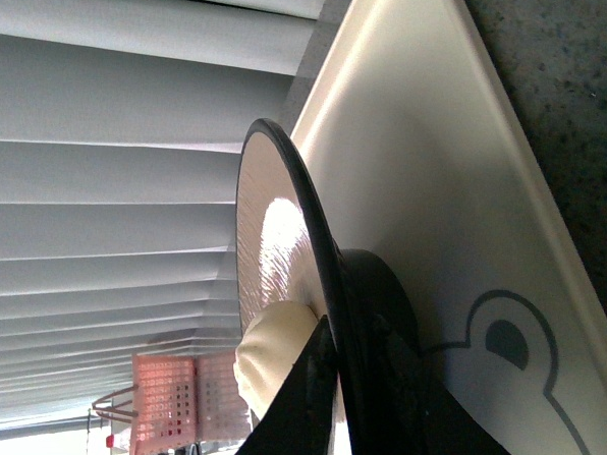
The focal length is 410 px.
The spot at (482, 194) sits 0.127 m from the camera.
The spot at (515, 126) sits 0.114 m from the camera.
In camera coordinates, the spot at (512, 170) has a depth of 0.114 m.
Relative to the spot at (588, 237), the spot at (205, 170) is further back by 0.363 m.
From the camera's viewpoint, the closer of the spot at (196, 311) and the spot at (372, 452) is the spot at (372, 452).
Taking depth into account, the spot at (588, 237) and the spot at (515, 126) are 0.036 m apart.
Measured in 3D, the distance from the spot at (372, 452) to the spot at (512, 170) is 0.084 m.
